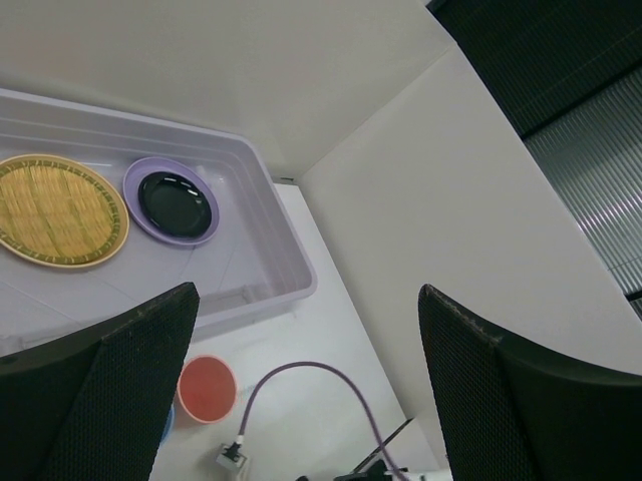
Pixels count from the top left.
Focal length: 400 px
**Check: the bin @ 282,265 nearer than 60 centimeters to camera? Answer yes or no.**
No

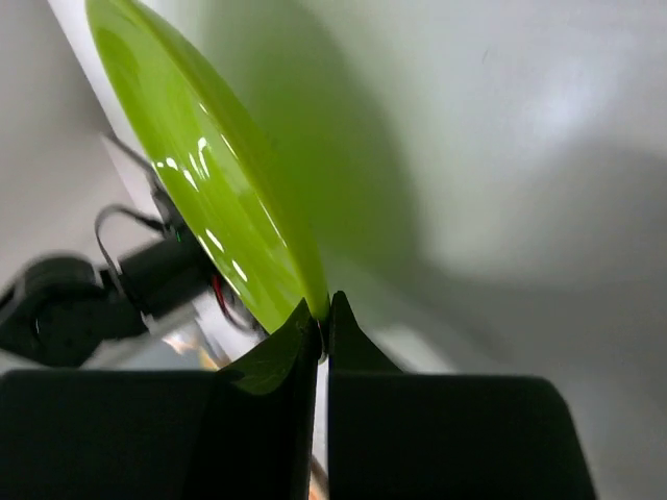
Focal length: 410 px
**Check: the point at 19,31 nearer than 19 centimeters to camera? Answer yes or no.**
No

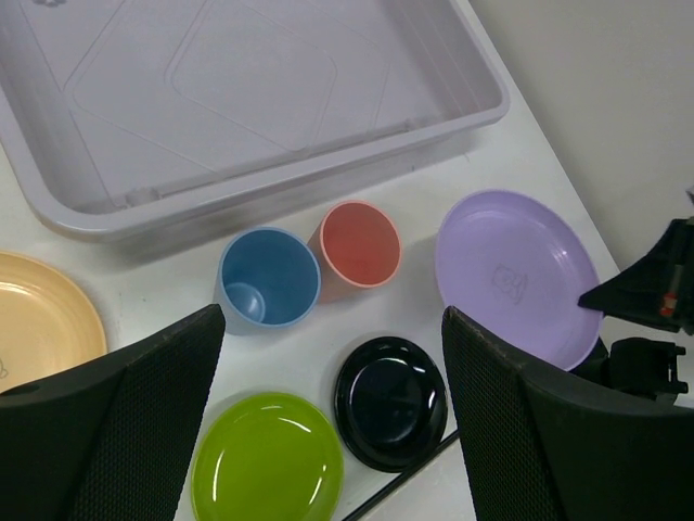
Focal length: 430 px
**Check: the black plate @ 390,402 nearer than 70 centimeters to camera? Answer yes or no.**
Yes

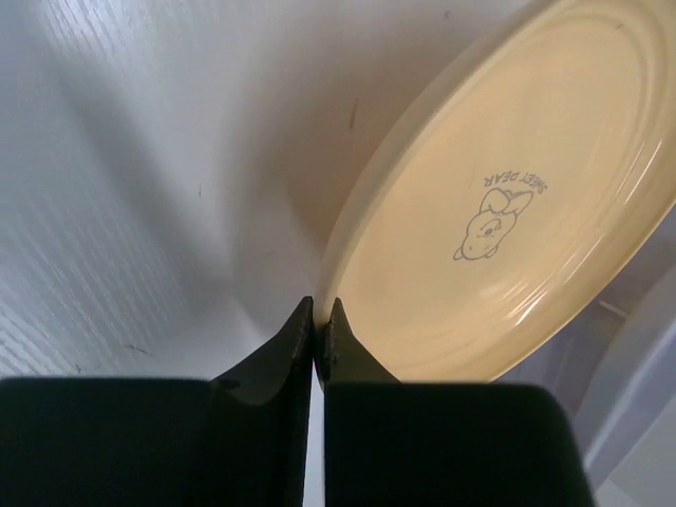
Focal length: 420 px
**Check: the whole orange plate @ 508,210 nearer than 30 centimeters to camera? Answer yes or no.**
Yes

